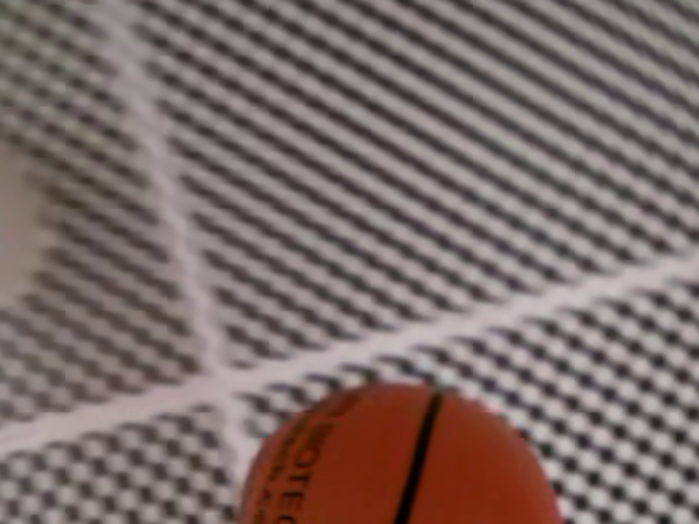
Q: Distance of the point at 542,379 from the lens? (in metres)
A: 0.190
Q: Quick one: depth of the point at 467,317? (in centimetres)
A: 19.3
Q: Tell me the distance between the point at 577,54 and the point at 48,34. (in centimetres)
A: 18.2
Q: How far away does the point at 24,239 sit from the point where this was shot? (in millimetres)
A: 179
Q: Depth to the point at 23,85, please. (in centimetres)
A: 20.0
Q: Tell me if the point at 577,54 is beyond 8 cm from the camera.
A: yep
